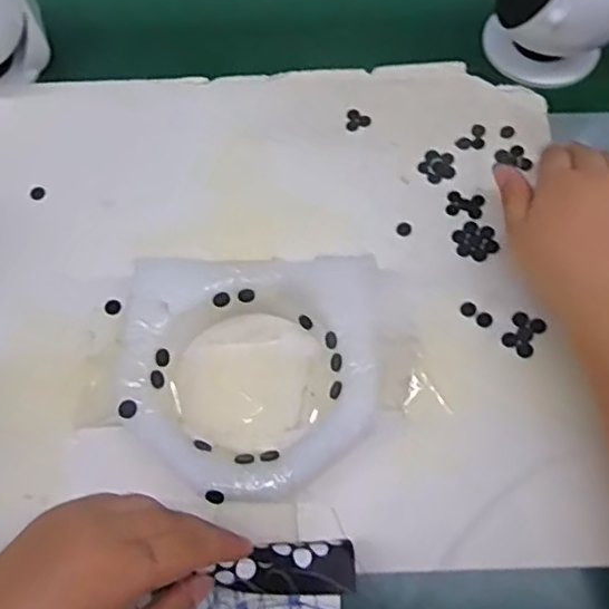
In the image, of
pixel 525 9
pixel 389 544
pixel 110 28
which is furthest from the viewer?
pixel 110 28

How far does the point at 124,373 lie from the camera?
0.360 m

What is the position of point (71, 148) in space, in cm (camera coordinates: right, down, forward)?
(-16.7, -11.2, 45.6)

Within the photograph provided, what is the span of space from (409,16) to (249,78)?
0.782 metres

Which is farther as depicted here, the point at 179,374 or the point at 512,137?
the point at 512,137

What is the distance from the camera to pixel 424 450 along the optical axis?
37.5 cm

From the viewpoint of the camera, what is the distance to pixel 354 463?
370 mm

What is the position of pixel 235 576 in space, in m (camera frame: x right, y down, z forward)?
(-0.033, 0.131, 0.308)

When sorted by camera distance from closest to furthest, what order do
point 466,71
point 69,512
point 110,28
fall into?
point 69,512
point 466,71
point 110,28

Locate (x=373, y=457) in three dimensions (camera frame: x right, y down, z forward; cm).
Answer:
(4.0, 8.9, 37.3)

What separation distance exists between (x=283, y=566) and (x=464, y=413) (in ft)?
0.456

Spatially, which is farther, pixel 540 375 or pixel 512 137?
pixel 512 137

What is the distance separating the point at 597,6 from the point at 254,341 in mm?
310

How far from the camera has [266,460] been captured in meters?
0.343

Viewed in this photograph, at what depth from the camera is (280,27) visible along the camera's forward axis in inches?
45.19

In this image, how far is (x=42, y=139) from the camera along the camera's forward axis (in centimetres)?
45.8

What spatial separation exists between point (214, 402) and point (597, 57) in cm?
38.2

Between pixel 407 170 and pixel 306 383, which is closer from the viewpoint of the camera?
pixel 306 383

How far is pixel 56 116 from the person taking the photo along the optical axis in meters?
0.463

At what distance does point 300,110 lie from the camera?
0.470m

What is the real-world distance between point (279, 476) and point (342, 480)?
0.047 m

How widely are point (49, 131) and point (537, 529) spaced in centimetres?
41.4

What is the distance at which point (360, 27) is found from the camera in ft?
3.798
